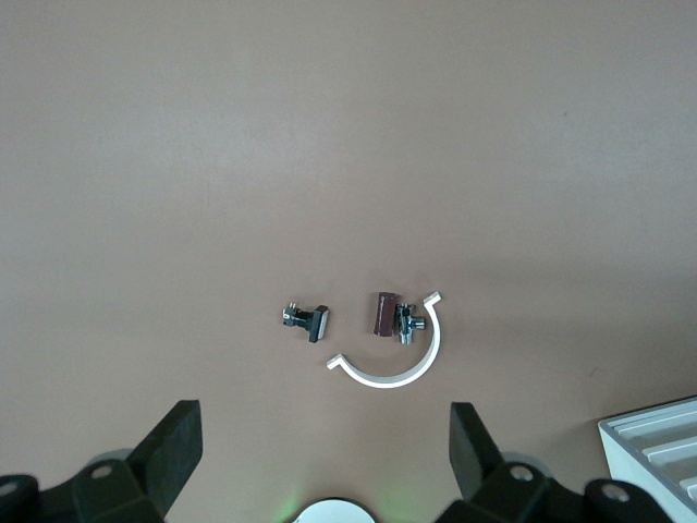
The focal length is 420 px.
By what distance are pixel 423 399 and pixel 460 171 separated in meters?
0.350

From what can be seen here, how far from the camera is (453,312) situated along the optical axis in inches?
24.93

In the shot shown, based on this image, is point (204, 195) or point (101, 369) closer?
point (204, 195)

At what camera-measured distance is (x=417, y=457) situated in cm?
67.5

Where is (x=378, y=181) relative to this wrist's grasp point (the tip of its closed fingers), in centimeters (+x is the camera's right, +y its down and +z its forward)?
(4.8, -18.4, 44.3)

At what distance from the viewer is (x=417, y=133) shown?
59.4cm

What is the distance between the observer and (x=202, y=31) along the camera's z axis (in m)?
0.583

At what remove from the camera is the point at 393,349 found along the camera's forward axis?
64.7 centimetres

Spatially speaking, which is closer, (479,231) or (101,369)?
(479,231)

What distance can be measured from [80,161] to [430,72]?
1.724ft

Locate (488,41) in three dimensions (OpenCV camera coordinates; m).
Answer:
(0.186, -0.305, 0.570)

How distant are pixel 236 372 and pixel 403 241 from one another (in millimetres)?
330

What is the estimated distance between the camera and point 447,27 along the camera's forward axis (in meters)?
0.569

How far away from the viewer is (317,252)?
628 mm

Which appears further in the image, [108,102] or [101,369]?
[101,369]

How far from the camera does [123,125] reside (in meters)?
0.609

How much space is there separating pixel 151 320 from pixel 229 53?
0.413m

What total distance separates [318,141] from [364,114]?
0.074 meters

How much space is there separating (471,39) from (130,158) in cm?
51.3

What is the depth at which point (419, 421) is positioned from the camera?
664mm

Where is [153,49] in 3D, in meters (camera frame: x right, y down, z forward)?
(-0.281, -0.305, 0.590)

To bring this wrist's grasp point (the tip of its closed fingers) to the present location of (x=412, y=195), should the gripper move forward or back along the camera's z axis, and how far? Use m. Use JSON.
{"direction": "forward", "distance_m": 0.444}

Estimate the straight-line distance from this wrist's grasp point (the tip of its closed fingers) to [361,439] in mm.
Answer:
553

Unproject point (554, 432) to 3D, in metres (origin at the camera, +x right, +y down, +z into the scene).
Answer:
(0.319, 0.260, 0.658)

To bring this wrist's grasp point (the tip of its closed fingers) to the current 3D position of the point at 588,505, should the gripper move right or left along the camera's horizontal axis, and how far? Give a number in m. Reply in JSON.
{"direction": "right", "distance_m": 0.065}
